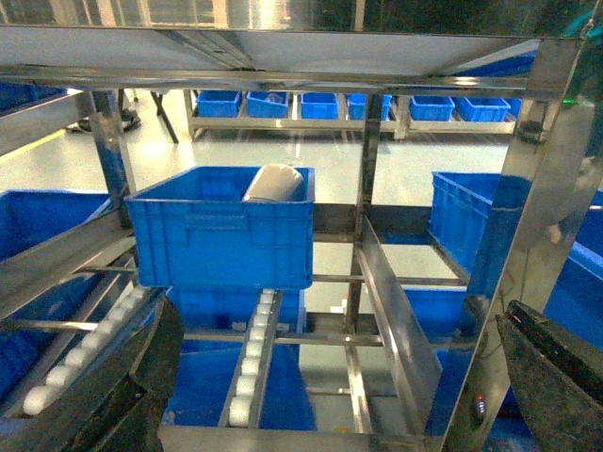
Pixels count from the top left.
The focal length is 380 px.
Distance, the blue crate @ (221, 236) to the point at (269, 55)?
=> 15.2 in.
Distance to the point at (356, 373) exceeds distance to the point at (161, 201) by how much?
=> 18.2 in.
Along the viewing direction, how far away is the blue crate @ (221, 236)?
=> 25.2 in.
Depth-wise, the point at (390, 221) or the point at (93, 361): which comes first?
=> The point at (93, 361).
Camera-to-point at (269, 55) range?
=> 11.9 in.
